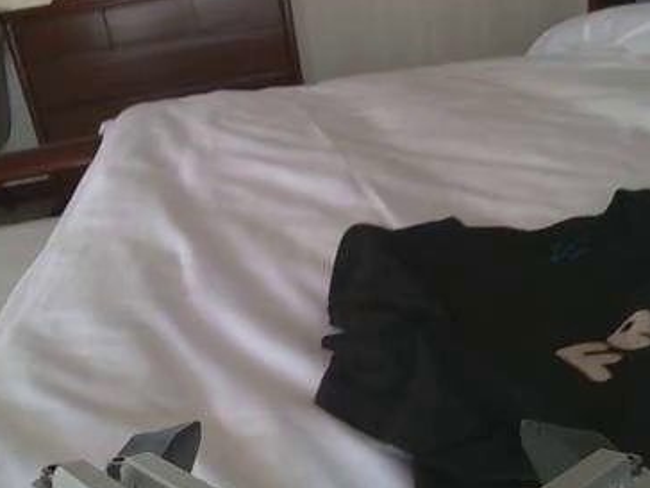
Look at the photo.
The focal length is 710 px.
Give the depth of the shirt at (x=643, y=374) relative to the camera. ~40 cm
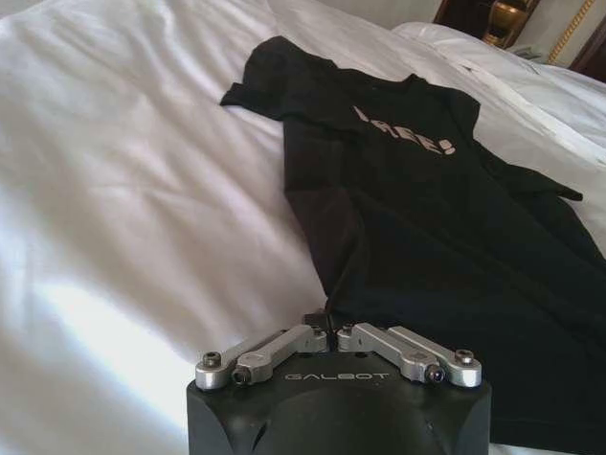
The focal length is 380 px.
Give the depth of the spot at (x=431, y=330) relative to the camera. ~25 cm
